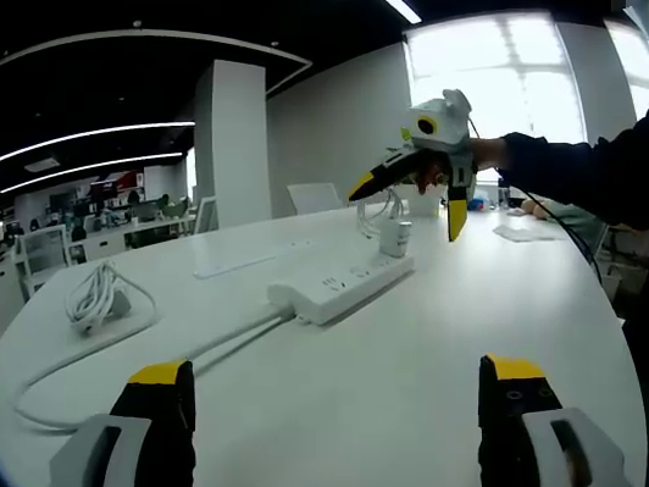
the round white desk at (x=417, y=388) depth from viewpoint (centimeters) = 14.6
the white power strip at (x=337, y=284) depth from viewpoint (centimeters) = 28.0
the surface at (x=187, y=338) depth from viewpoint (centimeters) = 22.3
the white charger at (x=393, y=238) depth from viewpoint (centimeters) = 35.7
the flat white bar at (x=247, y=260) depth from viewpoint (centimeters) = 50.4
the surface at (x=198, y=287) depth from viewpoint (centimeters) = 36.4
